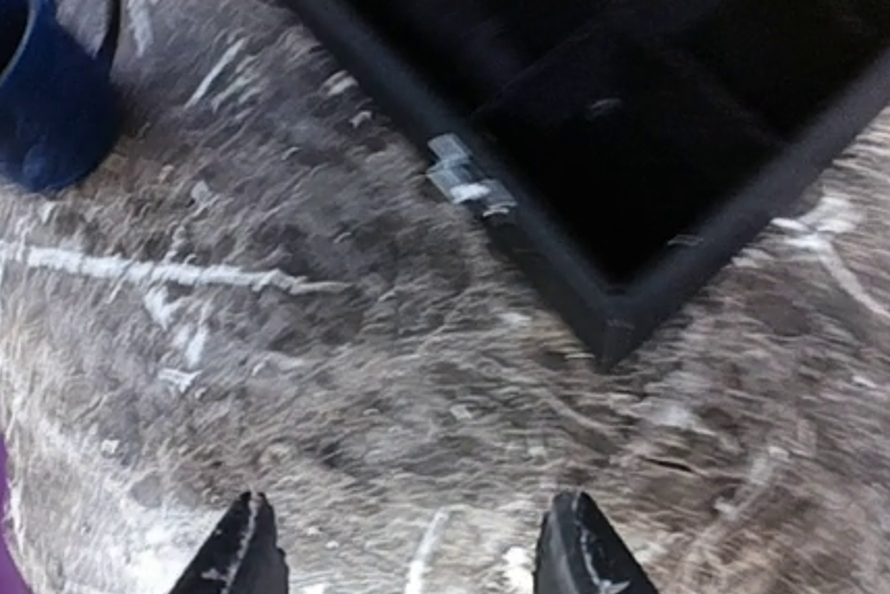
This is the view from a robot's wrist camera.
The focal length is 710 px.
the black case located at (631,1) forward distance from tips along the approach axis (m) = 0.204
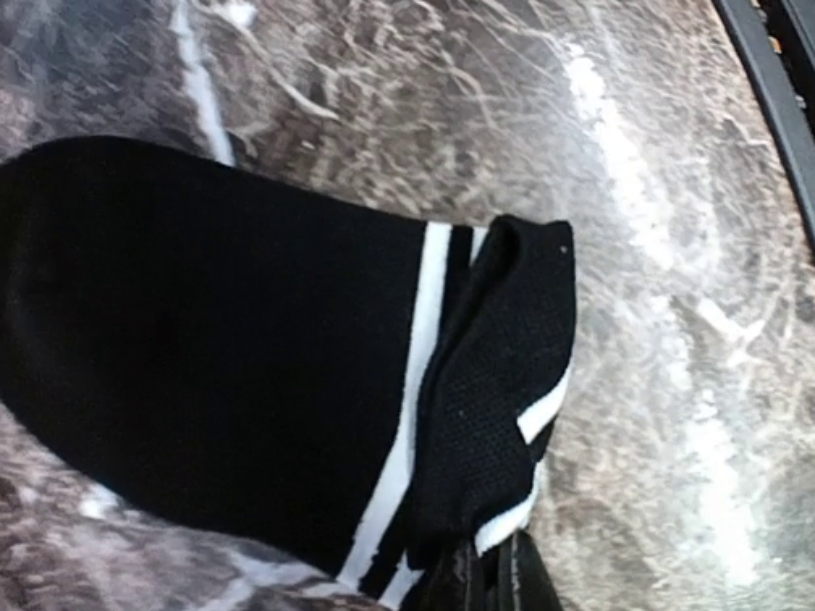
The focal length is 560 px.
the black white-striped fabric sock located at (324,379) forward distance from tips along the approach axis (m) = 0.022
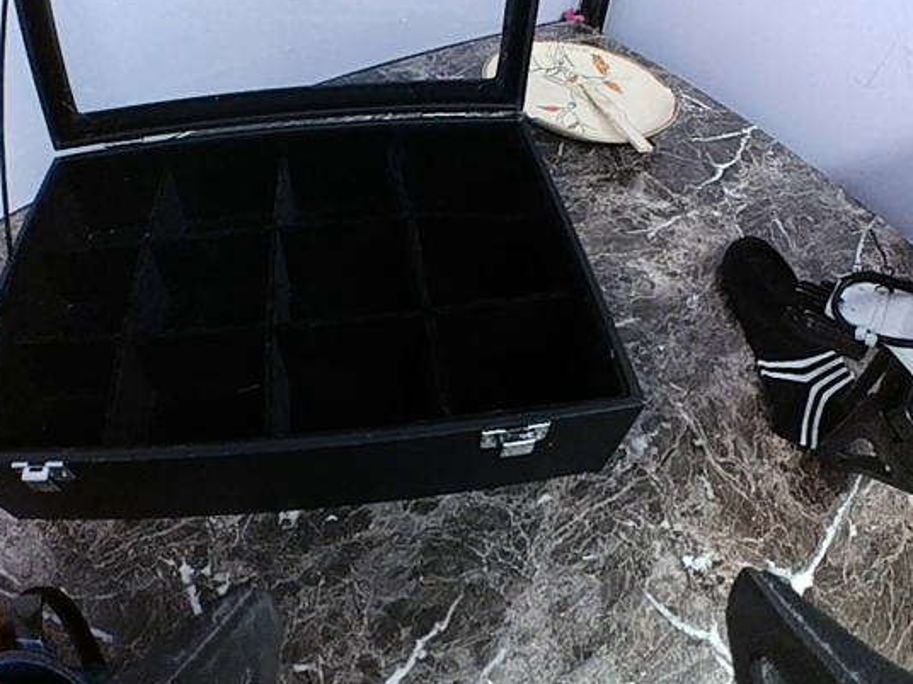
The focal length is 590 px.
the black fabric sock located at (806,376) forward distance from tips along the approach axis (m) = 0.263
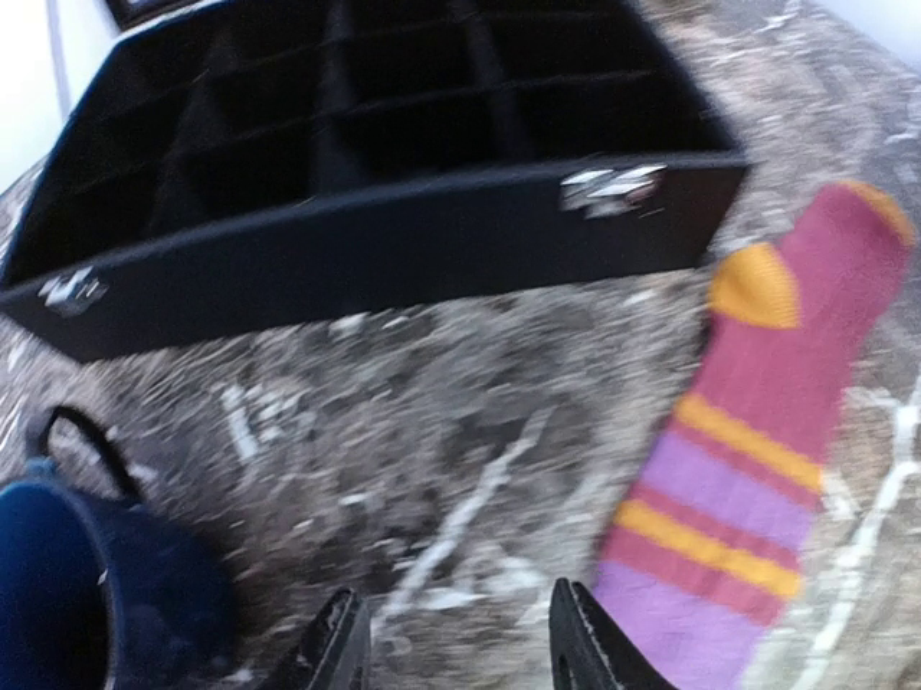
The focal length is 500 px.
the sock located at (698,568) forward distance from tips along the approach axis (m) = 0.053
